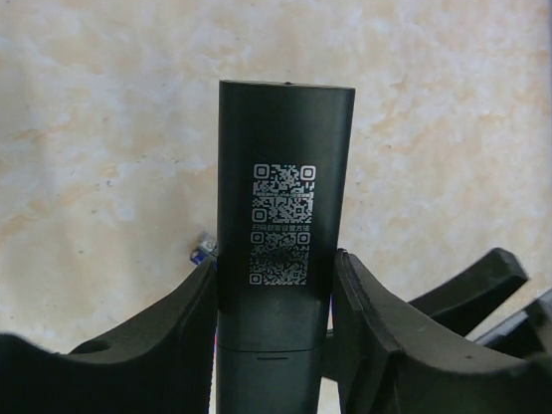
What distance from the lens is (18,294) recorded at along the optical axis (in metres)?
0.249

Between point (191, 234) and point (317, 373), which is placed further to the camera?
point (191, 234)

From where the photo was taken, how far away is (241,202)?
0.428ft

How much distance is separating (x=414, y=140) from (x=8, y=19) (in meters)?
0.339

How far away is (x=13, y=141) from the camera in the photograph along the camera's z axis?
24.2cm

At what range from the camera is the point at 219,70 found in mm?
305

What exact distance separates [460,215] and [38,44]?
0.420 metres

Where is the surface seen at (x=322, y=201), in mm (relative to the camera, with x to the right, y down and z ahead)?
(14, -2, 133)

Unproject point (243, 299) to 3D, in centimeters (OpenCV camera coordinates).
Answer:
(-1.1, 3.0, 14.2)

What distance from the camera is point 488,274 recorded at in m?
0.199

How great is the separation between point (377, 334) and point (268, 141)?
6.3 cm

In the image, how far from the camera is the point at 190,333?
0.085 meters

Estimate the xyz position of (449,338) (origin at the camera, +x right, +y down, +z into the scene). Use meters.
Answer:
(0.032, 0.024, 0.079)

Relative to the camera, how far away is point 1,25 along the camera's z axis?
23.4 centimetres

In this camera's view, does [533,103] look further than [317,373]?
Yes

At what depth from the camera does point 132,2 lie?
0.270 metres

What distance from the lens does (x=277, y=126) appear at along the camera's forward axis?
123mm

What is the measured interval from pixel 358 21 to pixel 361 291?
31.9 centimetres

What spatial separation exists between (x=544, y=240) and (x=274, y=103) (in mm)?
590

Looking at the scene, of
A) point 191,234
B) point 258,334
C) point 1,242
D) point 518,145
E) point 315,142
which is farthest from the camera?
point 518,145

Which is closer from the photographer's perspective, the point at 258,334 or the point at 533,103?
the point at 258,334

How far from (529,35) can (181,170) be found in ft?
1.554

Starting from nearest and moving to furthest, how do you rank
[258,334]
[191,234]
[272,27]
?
[258,334] < [191,234] < [272,27]
